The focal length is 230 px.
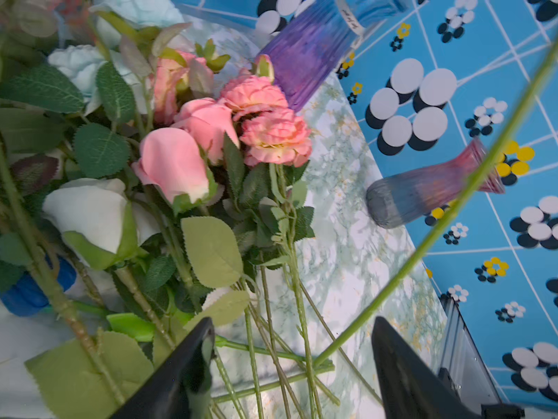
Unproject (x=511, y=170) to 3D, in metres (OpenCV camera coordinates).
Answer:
(0.520, -0.082, 0.497)

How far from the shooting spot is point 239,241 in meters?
0.229

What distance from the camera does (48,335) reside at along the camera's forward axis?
0.555ft

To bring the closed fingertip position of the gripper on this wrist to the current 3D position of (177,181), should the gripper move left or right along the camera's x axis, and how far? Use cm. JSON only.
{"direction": "left", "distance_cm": 7.9}

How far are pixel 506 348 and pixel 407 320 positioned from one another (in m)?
0.382

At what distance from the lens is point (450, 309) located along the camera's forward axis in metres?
0.629

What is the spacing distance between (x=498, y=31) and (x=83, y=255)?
0.753 m

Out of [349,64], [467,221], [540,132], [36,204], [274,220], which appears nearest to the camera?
[36,204]

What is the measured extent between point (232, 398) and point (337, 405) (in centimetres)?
16.2

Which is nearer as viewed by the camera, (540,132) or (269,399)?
(269,399)

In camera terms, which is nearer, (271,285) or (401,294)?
(271,285)

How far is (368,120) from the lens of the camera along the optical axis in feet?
2.234

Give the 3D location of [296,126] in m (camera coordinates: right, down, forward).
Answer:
(0.018, -0.077, 0.227)

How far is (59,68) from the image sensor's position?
0.161 meters

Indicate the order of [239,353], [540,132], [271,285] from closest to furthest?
[239,353]
[271,285]
[540,132]

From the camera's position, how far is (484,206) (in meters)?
0.549

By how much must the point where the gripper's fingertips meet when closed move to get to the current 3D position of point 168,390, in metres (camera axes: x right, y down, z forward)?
(-0.034, 0.000, -0.031)

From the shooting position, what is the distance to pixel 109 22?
0.564ft

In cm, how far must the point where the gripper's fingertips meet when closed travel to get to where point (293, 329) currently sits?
22.3

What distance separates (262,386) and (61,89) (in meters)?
0.289

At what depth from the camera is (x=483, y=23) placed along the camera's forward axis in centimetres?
46.1

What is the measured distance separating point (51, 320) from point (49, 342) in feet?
0.041

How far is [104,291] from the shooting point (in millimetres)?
195

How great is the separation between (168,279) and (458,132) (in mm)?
668

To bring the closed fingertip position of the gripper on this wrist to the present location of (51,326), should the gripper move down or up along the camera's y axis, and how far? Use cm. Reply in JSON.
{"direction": "down", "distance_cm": 2.9}

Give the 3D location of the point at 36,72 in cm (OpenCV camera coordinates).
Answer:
(-15.3, -8.1, 15.0)

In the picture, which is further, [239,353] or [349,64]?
[349,64]
